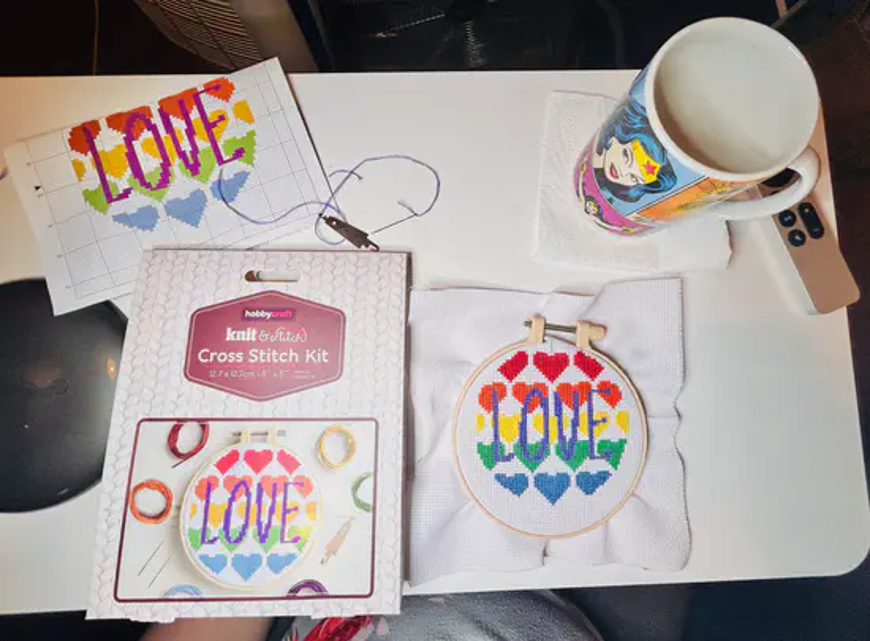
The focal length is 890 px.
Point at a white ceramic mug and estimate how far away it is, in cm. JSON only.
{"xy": [704, 132], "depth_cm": 51.7}
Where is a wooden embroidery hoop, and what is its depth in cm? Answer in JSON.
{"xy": [582, 345], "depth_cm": 57.3}
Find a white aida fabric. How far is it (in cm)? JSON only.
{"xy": [475, 342], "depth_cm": 58.4}
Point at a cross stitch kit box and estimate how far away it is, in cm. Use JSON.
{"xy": [257, 437], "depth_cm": 55.4}
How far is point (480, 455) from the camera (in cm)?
55.5
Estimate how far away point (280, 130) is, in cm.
61.3
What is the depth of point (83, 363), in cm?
58.3
